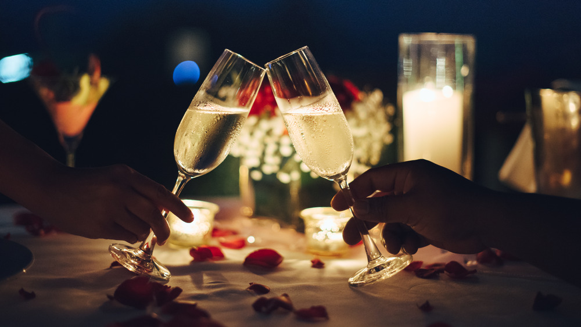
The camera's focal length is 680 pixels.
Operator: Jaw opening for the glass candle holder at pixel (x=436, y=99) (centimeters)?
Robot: 10.2 centimeters wide.
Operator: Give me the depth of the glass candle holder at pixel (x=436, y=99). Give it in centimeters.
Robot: I'd say 93.9 centimeters.
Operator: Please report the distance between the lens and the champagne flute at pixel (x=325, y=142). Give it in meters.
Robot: 0.622 meters or so.
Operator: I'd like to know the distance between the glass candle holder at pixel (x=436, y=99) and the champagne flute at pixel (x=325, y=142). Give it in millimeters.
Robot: Around 367 millimeters, point to point.
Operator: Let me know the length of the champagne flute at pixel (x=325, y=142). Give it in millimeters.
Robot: It's 224 millimeters long.
